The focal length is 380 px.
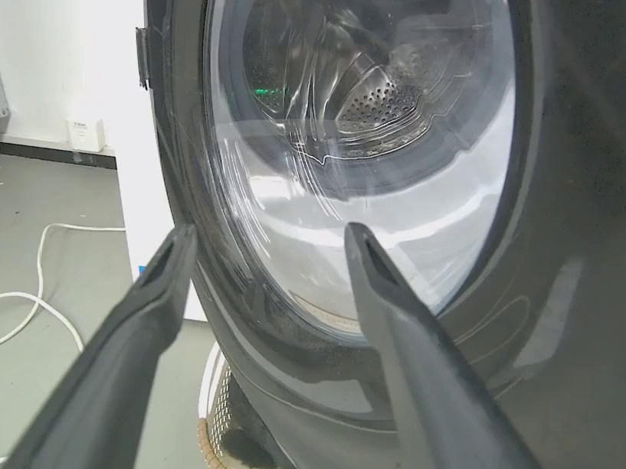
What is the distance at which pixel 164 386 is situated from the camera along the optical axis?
22.87 inches

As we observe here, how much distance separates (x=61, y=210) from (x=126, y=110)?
0.633 meters

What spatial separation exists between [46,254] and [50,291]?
0.123 meters

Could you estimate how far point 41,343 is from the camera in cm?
60.5

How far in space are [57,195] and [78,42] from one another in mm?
413

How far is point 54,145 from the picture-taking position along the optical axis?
1063 mm

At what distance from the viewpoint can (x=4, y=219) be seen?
0.844 metres

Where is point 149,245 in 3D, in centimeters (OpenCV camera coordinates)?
(-25.2, 1.9, 56.1)

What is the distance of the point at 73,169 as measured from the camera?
107.0cm

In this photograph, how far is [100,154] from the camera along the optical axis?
1.062 meters

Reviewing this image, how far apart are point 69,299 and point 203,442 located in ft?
1.563

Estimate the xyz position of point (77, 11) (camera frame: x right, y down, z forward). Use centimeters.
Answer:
(-59.3, -56.2, 85.1)

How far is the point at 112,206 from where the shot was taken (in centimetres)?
94.4

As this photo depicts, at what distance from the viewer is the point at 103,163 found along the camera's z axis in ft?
3.585

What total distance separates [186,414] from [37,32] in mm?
1015

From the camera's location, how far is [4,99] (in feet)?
3.184

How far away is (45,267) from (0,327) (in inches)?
6.22

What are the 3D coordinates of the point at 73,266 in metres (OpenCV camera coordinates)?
(-0.508, 0.071, 0.756)
